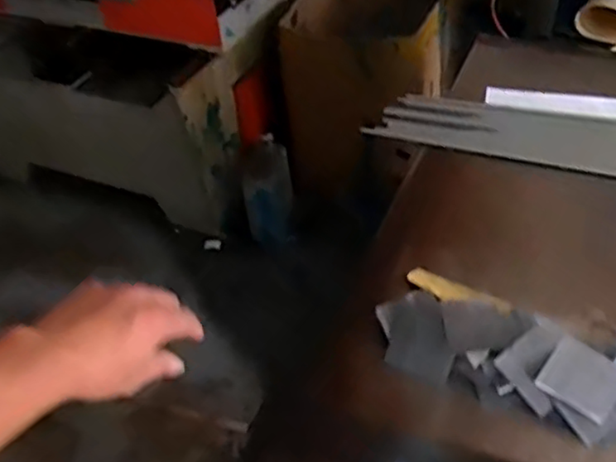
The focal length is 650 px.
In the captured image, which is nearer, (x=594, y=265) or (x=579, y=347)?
(x=579, y=347)

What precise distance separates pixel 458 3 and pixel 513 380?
5.474ft

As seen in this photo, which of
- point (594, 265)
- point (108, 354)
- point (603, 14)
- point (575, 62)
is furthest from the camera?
point (603, 14)

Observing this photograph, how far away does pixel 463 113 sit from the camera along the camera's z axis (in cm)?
103.9

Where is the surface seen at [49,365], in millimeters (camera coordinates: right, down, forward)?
(-162, 84, 409)

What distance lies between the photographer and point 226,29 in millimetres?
1569

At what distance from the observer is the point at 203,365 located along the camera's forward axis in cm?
174.4

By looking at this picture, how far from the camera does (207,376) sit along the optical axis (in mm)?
1746

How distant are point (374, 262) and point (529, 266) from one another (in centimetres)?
19.5

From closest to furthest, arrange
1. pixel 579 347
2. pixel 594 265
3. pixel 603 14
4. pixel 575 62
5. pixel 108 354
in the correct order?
pixel 108 354
pixel 579 347
pixel 594 265
pixel 575 62
pixel 603 14

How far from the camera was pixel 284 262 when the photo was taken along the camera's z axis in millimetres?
1894

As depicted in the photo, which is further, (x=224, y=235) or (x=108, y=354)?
(x=224, y=235)

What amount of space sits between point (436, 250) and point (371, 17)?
134.9cm

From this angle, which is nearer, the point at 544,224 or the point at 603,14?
the point at 544,224

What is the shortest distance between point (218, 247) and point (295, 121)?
0.434m

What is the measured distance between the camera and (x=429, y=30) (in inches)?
67.02

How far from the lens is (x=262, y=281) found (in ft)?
6.134

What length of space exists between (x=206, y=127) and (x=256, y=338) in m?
0.599

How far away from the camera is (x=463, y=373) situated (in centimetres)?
67.7

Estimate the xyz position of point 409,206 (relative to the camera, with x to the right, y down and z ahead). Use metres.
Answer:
(0.136, -0.033, 0.876)

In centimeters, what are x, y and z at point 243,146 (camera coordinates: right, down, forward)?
(-18.6, -24.3, 187.8)

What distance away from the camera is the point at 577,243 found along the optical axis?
0.824 meters

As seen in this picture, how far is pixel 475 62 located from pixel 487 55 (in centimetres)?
2.4
